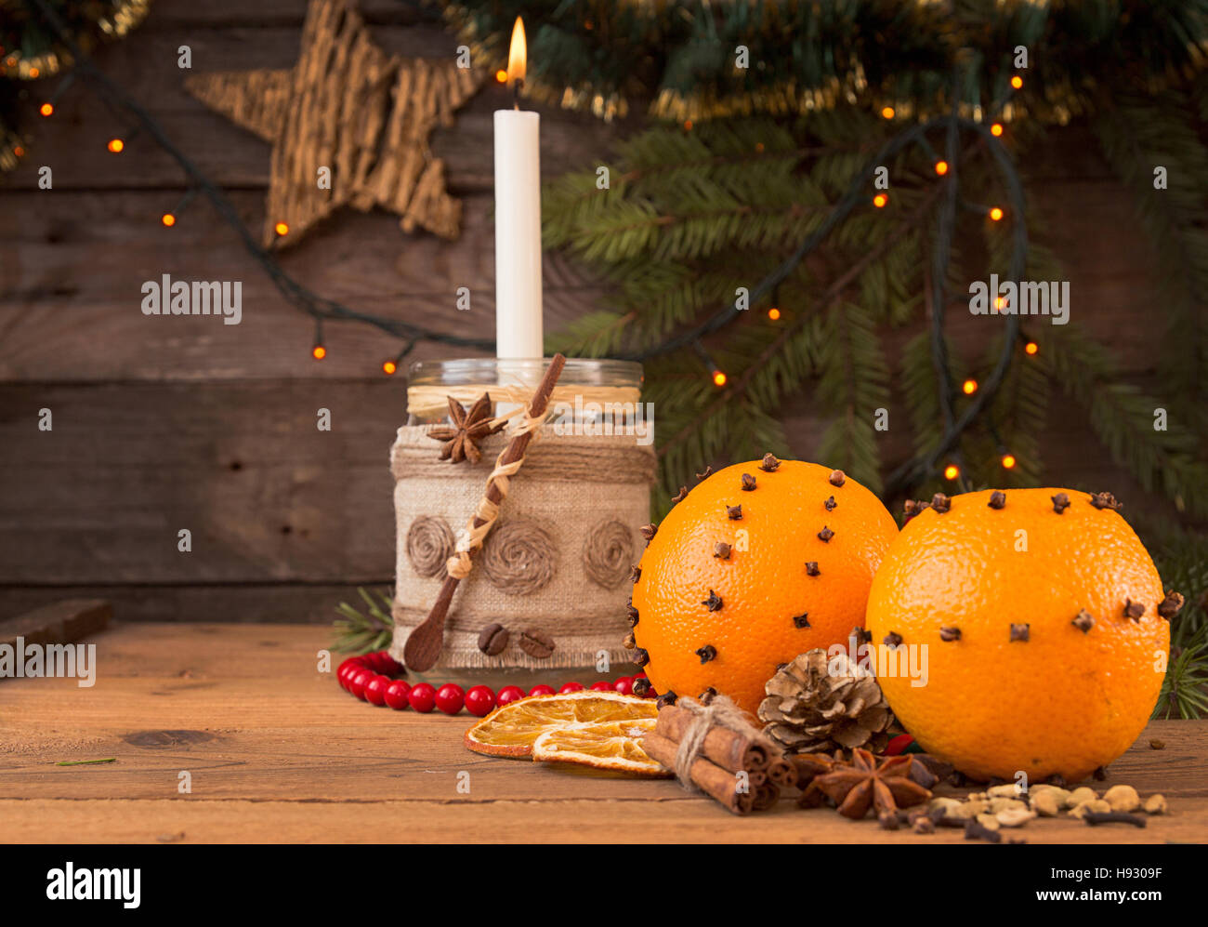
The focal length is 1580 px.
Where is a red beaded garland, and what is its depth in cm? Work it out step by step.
Pixel: (450, 694)
Endpoints: (336, 677), (652, 696)
Size in the image = sqrt((652 - 336)**2 + (696 - 677)**2) = 317 px
Physical size ~ 13.5 cm
Distance = focal length * physical size / size in the image = 1580 * 13.5 / 317 = 67.3 cm
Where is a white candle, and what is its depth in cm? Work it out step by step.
Pixel: (518, 222)
Endpoints: (518, 17), (518, 355)
Size in the image = 355 - 17 = 338 px
Physical size ~ 14.9 cm
Distance = focal length * physical size / size in the image = 1580 * 14.9 / 338 = 69.7 cm
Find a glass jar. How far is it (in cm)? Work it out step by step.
Pixel: (569, 414)
Endpoints: (532, 361), (543, 682)
Size in the image = sqrt((543 - 532)**2 + (682 - 361)**2) = 321 px
Physical size ~ 14.1 cm
Distance = focal length * physical size / size in the image = 1580 * 14.1 / 321 = 69.4 cm
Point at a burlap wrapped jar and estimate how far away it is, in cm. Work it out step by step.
Pixel: (526, 547)
Endpoints: (398, 563), (647, 520)
Size in the image = sqrt((647 - 398)**2 + (563 - 520)**2) = 253 px
Physical size ~ 11.0 cm
Distance = focal length * physical size / size in the image = 1580 * 11.0 / 253 = 68.7 cm
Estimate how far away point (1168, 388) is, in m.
0.884
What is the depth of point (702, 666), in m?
0.594
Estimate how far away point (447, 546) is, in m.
0.685
